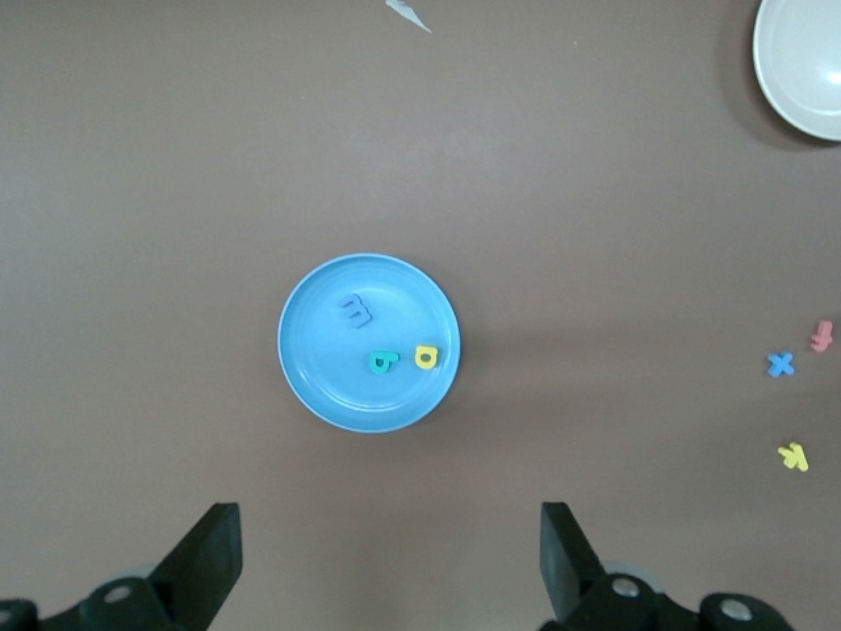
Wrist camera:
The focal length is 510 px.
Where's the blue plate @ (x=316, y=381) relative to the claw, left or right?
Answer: left
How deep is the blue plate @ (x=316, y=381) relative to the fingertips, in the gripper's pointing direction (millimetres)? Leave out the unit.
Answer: 405
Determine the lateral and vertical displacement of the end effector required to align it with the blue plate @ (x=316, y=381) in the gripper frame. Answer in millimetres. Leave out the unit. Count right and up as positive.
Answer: [-112, -41]
